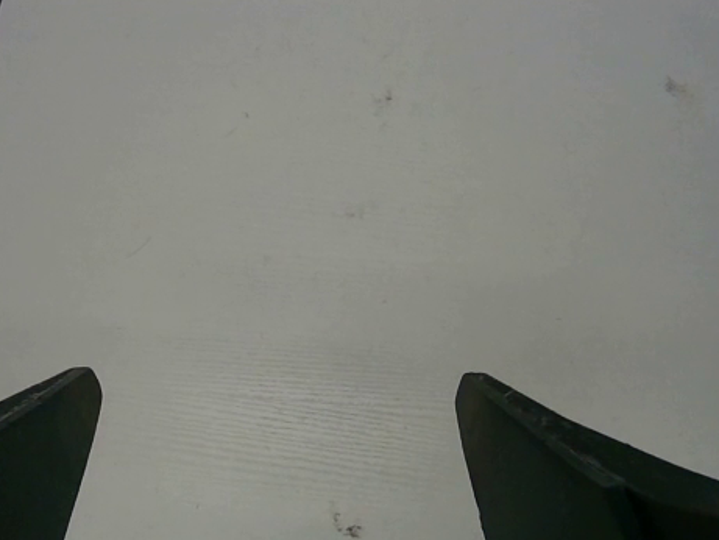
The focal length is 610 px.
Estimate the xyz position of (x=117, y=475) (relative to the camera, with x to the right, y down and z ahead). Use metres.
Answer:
(-0.132, 0.112, 0.315)

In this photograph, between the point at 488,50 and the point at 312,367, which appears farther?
the point at 488,50

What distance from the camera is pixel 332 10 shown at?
1.445 feet

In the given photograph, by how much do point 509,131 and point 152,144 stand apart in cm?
23.1

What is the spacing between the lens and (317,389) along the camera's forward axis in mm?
339

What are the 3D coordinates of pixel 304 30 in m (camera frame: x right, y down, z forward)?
(-0.039, -0.166, 0.433)

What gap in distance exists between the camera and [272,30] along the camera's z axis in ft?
1.42

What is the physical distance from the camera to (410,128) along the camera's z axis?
0.41 metres

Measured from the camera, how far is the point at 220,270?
363 mm

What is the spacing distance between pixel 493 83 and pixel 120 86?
250 mm

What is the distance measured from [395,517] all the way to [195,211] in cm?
21.5

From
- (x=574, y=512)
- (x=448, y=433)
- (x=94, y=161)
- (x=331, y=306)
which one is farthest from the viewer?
(x=94, y=161)

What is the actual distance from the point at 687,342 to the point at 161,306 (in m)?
0.30

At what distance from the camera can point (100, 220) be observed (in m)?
0.37

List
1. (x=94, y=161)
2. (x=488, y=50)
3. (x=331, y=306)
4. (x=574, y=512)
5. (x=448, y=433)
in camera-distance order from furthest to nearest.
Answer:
(x=488, y=50) → (x=94, y=161) → (x=331, y=306) → (x=448, y=433) → (x=574, y=512)

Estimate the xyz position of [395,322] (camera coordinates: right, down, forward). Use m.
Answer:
(0.020, 0.031, 0.356)

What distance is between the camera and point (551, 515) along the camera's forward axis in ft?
0.32

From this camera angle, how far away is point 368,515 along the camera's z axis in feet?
1.03

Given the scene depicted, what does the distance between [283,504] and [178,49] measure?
0.31 metres

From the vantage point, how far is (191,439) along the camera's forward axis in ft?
1.06

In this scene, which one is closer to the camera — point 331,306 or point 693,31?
point 331,306

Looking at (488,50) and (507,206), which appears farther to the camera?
(488,50)

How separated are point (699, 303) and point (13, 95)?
0.46 m
